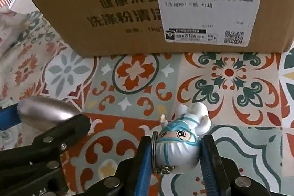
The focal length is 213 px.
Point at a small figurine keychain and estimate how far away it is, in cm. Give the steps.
Location: (180, 146)
Edge pixels: (152, 138), (200, 138)
Size in the image = 200 - 152 = 48 px
Actual size ≈ 2.6 cm
Distance from the camera = focal length × actual size / size in the image = 213 × 2.6 / 48 = 11.5 cm
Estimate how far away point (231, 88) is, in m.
0.181
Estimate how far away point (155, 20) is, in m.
0.167
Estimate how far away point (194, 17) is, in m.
0.159
